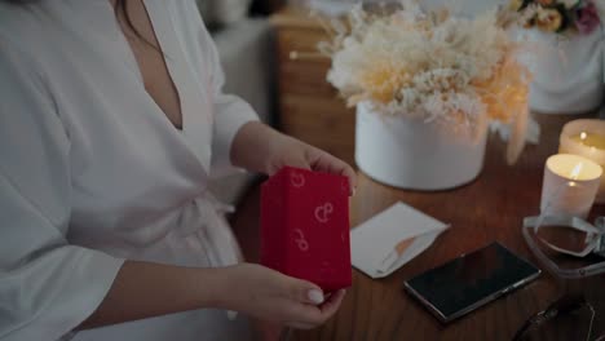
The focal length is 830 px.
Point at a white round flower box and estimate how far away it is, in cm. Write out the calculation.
Location: (415, 151)
Edges: (356, 138), (482, 165)
Apparent size = √((482 - 356)² + (165 - 138)²) = 129 px
Actual size ≈ 15.9 cm
Depth = focal length × actual size / apparent size = 830 × 15.9 / 129 = 102.3 cm
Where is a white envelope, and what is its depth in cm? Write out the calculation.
Location: (392, 239)
Edges: (352, 260), (440, 221)
Apparent size = √((440 - 352)² + (260 - 221)²) = 96 px
Actual size ≈ 11.1 cm
Depth = focal length × actual size / apparent size = 830 × 11.1 / 96 = 96.0 cm
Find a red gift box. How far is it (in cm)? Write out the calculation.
Location: (307, 226)
Edges: (290, 167), (325, 291)
Apparent size = √((325 - 290)² + (291 - 167)²) = 129 px
Actual size ≈ 13.0 cm
Depth = focal length × actual size / apparent size = 830 × 13.0 / 129 = 83.6 cm
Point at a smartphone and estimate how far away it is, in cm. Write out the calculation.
Location: (471, 280)
Edges: (411, 295), (533, 265)
Apparent size = √((533 - 411)² + (295 - 265)²) = 126 px
Actual size ≈ 13.2 cm
Depth = focal length × actual size / apparent size = 830 × 13.2 / 126 = 87.0 cm
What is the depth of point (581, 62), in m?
1.16
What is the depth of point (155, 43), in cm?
93.8
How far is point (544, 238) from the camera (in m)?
0.94
